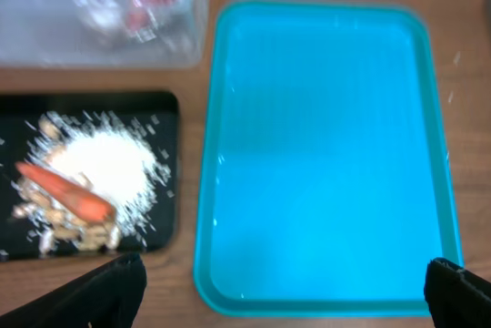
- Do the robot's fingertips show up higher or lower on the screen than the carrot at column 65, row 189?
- Lower
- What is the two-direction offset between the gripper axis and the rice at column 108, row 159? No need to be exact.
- 21 centimetres left, 8 centimetres down
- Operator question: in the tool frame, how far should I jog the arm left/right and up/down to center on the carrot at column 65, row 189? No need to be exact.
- 23 centimetres left, 8 centimetres down
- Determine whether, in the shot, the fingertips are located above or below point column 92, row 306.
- Above
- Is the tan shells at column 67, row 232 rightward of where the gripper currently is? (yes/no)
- No
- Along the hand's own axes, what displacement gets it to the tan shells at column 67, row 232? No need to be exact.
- 24 centimetres left, 13 centimetres down, 18 centimetres forward
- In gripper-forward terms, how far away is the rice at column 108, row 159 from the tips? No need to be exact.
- 25 centimetres
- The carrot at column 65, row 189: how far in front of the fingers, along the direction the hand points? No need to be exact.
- 19 centimetres
